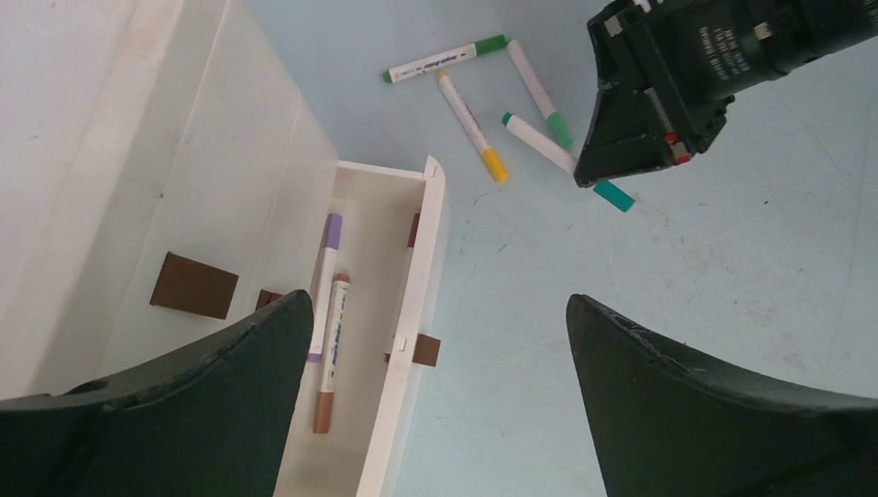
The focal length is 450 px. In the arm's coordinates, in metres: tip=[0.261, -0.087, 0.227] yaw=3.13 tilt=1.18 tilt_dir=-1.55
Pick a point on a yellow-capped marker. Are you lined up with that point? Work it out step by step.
Yellow-capped marker: at (472, 128)
Where the gripper would land if it went straight down: (460, 352)
Error right in the image ~ 0.014 m
Error up in the image ~ 0.198 m
Image right, in the arm's axes = (cos(yaw), sin(yaw)) = (cos(3.13), sin(3.13)) = (-1.000, 0.012)
Image up, in the arm's axes = (-sin(yaw), cos(yaw)) = (-0.012, -1.000)
Move = error right * image right + error up * image up = 0.014 * (-1.000, 0.012) + 0.198 * (-0.012, -1.000) = (-0.016, -0.198) m
New position = tip + move = (0.261, -0.087) + (-0.016, -0.198) = (0.245, -0.285) m
Distance to move = sqrt((-0.016)**2 + (-0.198)**2) = 0.199 m
Lined up (within 0.02 m)? 0.199 >= 0.02, so no
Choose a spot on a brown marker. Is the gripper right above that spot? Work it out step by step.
Brown marker: at (331, 352)
Where the gripper would land if it went straight down: (460, 352)
Error right in the image ~ -0.100 m
Error up in the image ~ 0.000 m
Image right, in the arm's axes = (cos(yaw), sin(yaw)) = (cos(3.13), sin(3.13)) = (-1.000, 0.012)
Image up, in the arm's axes = (-sin(yaw), cos(yaw)) = (-0.012, -1.000)
Move = error right * image right + error up * image up = -0.100 * (-1.000, 0.012) + 0.000 * (-0.012, -1.000) = (0.100, -0.001) m
New position = tip + move = (0.261, -0.087) + (0.100, -0.001) = (0.361, -0.088) m
Distance to move = sqrt(0.100**2 + (-0.001)**2) = 0.100 m
Lined up (within 0.02 m)? 0.100 >= 0.02, so no
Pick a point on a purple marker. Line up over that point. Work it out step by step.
Purple marker: at (330, 269)
Where the gripper would land if it went straight down: (460, 352)
Error right in the image ~ -0.105 m
Error up in the image ~ 0.066 m
Image right, in the arm's axes = (cos(yaw), sin(yaw)) = (cos(3.13), sin(3.13)) = (-1.000, 0.012)
Image up, in the arm's axes = (-sin(yaw), cos(yaw)) = (-0.012, -1.000)
Move = error right * image right + error up * image up = -0.105 * (-1.000, 0.012) + 0.066 * (-0.012, -1.000) = (0.104, -0.067) m
New position = tip + move = (0.261, -0.087) + (0.104, -0.067) = (0.365, -0.154) m
Distance to move = sqrt(0.104**2 + (-0.067)**2) = 0.124 m
Lined up already (within 0.02 m)? 0.124 >= 0.02, so no
